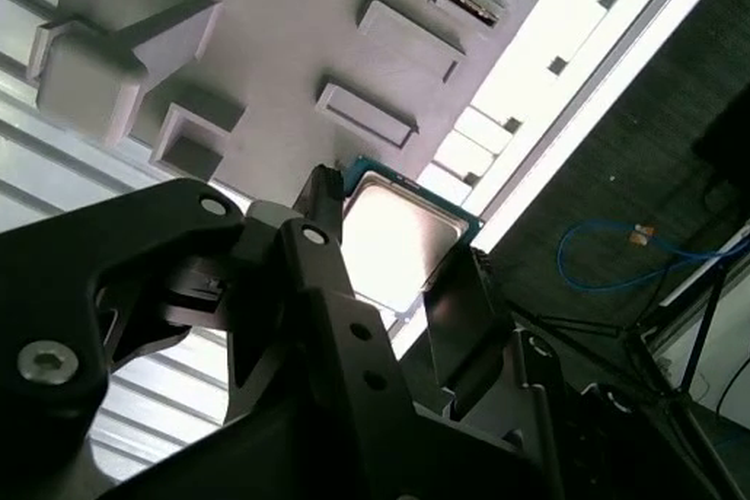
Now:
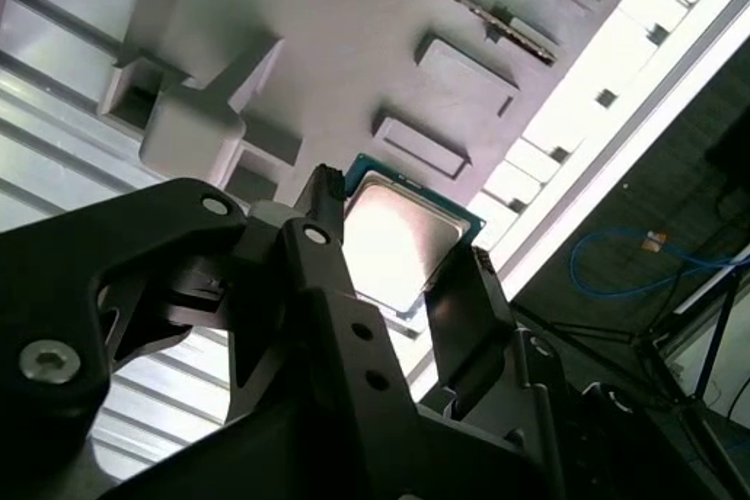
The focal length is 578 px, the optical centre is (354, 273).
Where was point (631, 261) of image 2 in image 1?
[619, 255]
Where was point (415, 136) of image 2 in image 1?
[360, 103]
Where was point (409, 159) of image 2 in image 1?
[354, 128]
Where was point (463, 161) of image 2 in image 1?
[410, 129]
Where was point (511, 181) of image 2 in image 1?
[463, 152]
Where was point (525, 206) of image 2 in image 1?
[478, 178]
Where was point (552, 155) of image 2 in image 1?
[505, 126]
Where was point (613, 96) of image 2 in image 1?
[564, 63]
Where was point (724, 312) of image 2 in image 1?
[710, 305]
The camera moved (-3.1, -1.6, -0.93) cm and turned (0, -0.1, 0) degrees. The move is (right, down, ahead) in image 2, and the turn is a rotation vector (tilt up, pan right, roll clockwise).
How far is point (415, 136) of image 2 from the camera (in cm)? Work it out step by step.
In image 1: (360, 103)
Lens distortion: small
With the camera's turn undone = (360, 103) rotated by (0, 0.1, 0) degrees = (361, 103)
Disparity in x = 361 - 415 = -54 px
Pixels from centre = 361 - 354 = 7 px
Depth = (focal length * move right - pixels from centre * move ahead) / disparity = (578 * (-3.1) - 7 * (-0.93)) / (-54) = (-1791.8 - (-6.51)) / (-54) = -1785.29 / (-54) = 33.1 cm
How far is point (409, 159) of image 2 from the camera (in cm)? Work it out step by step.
In image 1: (354, 128)
Lens distortion: small
With the camera's turn undone = (354, 128) rotated by (0, 0.1, 0) degrees = (355, 128)
Disparity in x = 355 - 409 = -54 px
Pixels from centre = 355 - 354 = 1 px
Depth = (focal length * move right - pixels from centre * move ahead) / disparity = (578 * (-3.1) - 1 * (-0.93)) / (-54) = (-1791.8 - (-0.93)) / (-54) = -1790.87 / (-54) = 33.2 cm
